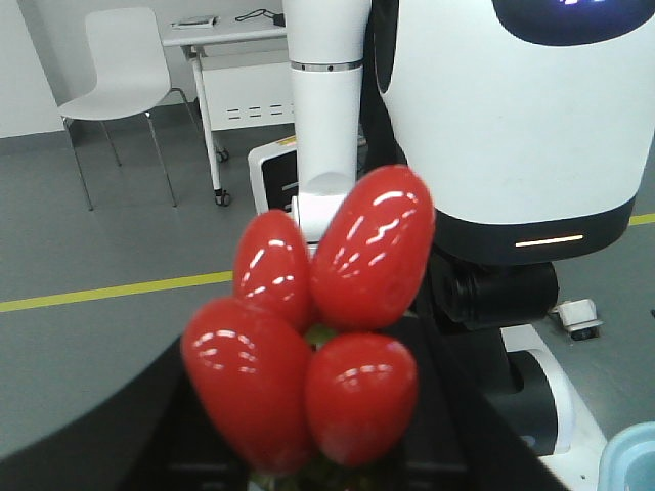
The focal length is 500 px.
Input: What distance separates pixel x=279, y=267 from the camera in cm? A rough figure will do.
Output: about 9 cm
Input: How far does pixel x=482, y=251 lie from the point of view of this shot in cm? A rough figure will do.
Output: about 59 cm
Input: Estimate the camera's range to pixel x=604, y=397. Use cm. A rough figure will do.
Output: about 139 cm
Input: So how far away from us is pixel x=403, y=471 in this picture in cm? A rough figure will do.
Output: about 7 cm
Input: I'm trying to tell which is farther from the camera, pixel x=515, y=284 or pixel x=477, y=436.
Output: pixel x=515, y=284
